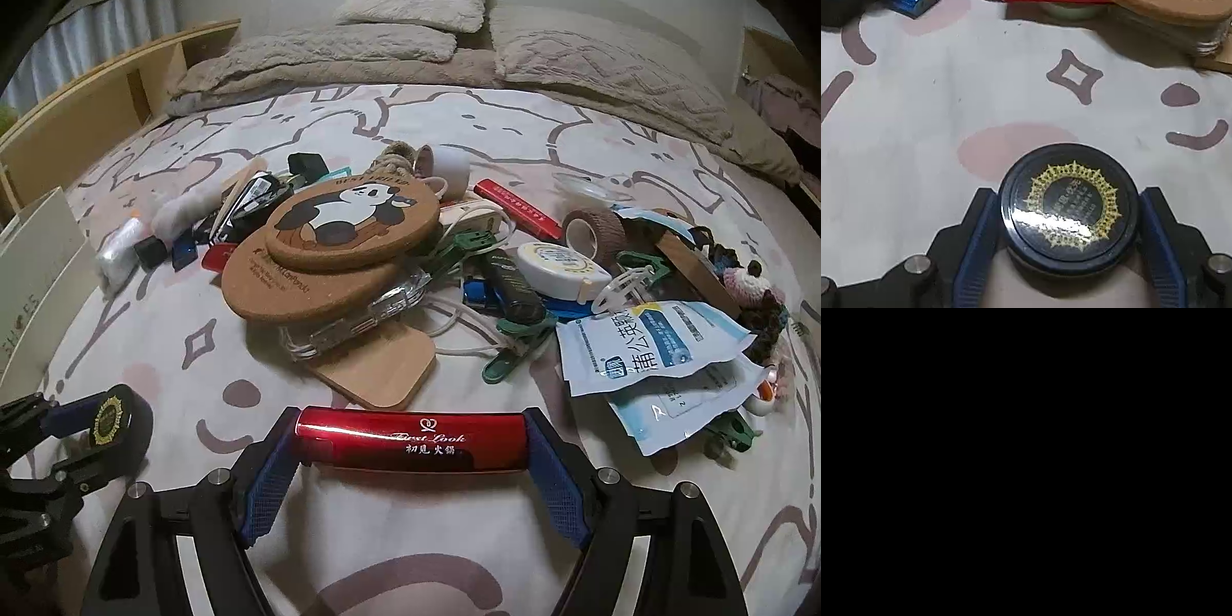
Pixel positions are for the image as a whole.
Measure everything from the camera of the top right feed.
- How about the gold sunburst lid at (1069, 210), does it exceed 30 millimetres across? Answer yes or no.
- Yes.
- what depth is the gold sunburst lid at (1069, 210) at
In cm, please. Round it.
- 11 centimetres.
